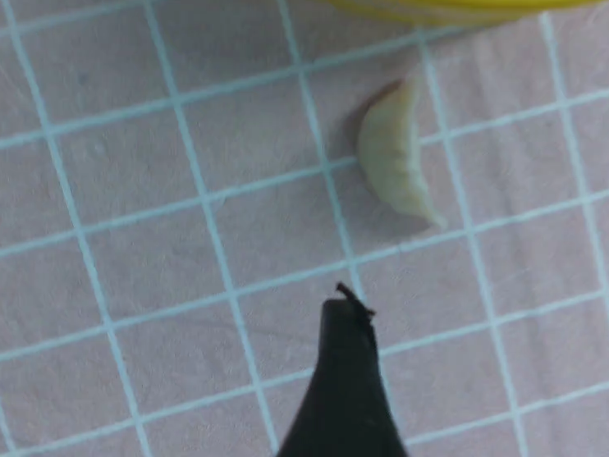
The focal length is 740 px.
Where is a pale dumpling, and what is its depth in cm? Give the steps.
Position in the image: (386, 143)
Opposite edges: (360, 165), (419, 154)
Apparent span = sqrt((419 - 360)^2 + (165 - 154)^2) = 60 px
True span: about 2.4 cm
Distance = focal length * true span / apparent span = 740 * 2.4 / 60 = 29.6 cm
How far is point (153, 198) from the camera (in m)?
0.29
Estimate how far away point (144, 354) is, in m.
0.29
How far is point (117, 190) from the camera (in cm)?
28.5
